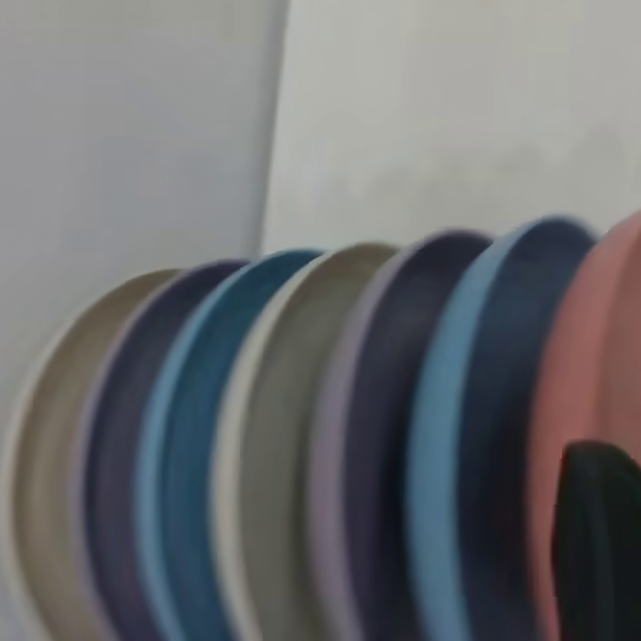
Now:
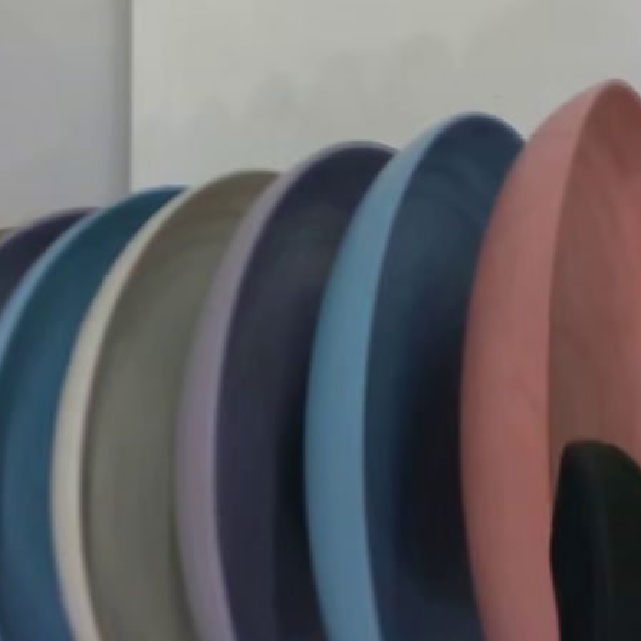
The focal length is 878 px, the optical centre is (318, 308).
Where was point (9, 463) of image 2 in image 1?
[175, 449]
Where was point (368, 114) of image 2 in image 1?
[473, 203]
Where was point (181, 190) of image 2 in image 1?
[321, 253]
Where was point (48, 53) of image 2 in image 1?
[208, 131]
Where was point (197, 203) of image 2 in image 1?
[332, 264]
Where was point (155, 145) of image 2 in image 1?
[287, 213]
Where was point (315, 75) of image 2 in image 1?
[430, 166]
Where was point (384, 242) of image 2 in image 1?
[479, 308]
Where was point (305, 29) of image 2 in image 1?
[425, 127]
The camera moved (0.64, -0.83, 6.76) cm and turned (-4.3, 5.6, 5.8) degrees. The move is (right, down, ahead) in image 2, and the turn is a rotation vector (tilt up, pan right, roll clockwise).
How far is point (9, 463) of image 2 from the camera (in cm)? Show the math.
Match in image 1: (175, 449)
Lens distortion: small
Without the rotation = (175, 449) rotated by (4.3, -5.6, -5.8) degrees = (99, 402)
Shift in x = 99 − 9 = 90 px
Pixels from centre = 99 − 318 = -219 px
Depth = (focal length × move right − pixels from centre × move ahead) / shift = (878 × 0.64 − (-219) × 6.76) / 90 = (561.92 − (-1480.44)) / 90 = 2042.36 / 90 = 22.7 cm
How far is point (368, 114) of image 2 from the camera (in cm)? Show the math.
Match in image 1: (473, 203)
Lens distortion: small
Without the rotation = (473, 203) rotated by (4.3, -5.6, -5.8) degrees = (373, 126)
Shift in y = 126 − 114 = 12 px
Pixels from centre = 126 − 308 = -182 px
Depth = (focal length × move down − pixels from centre × move ahead) / shift = (878 × (-0.83) − (-182) × 6.76) / 12 = (-728.74 − (-1230.32)) / 12 = 501.58 / 12 = 41.8 cm
